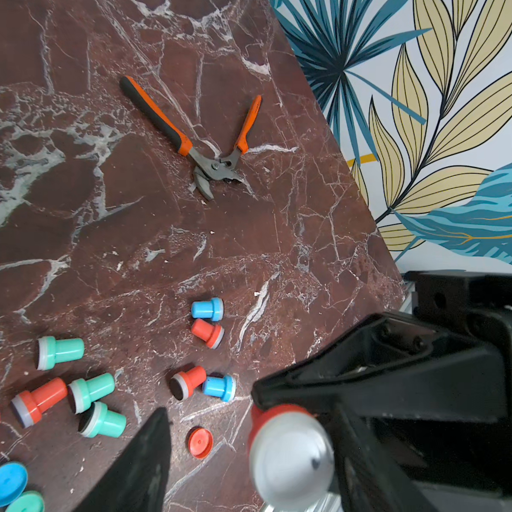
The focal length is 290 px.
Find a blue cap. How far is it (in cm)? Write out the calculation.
Position in the image: (205, 308)
Opposite edges: (191, 309), (223, 309)
Size in pixels = 223 − 191 = 32 px
Physical size ≈ 3.7 cm
Distance = focal length × physical size ÷ size in pixels = 290 × 3.7 ÷ 32 = 33.5 cm
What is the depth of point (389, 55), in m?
0.538
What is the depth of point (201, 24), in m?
0.470
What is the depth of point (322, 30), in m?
0.604
